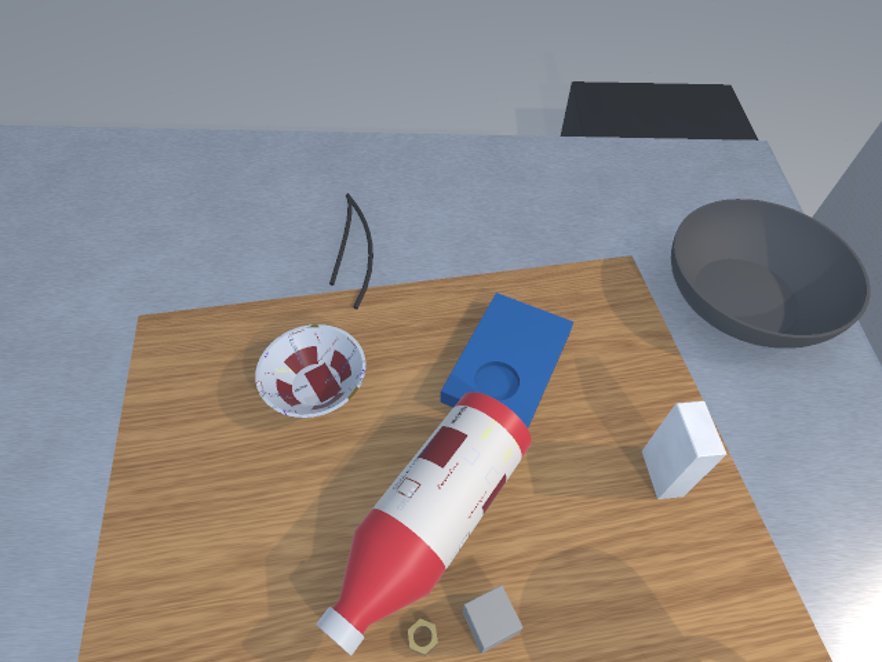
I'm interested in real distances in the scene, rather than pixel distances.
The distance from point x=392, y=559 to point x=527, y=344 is 23.1 centimeters.
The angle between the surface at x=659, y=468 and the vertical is 0 deg.
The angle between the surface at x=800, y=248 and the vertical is 36 deg.
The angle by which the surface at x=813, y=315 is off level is 38 deg.
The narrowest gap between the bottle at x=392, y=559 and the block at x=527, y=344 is 0.7 centimeters.
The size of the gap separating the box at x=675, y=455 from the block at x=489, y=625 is 14.9 centimeters.
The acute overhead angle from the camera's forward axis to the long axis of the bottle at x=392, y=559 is 35 deg.
